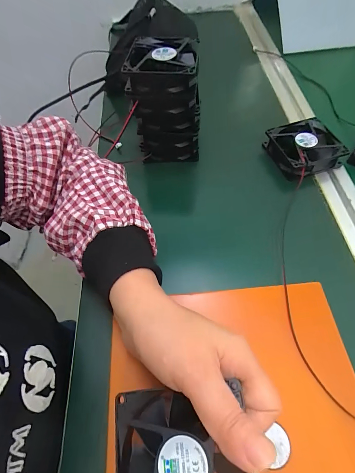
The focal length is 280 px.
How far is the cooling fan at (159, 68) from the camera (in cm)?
32.3
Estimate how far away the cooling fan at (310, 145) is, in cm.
37.2
